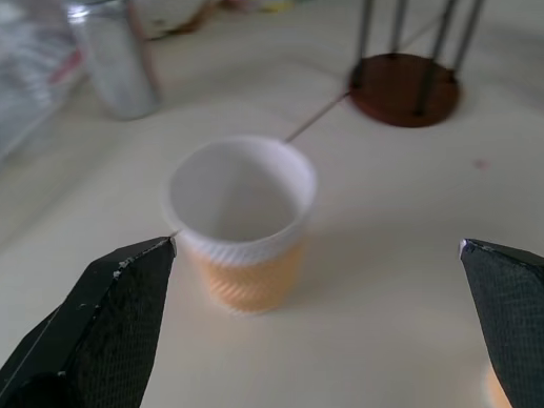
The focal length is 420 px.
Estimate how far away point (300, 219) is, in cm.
19.5
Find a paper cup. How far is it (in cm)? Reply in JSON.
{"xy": [241, 194], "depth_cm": 23.5}
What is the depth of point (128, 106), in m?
0.343
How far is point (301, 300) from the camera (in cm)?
25.0
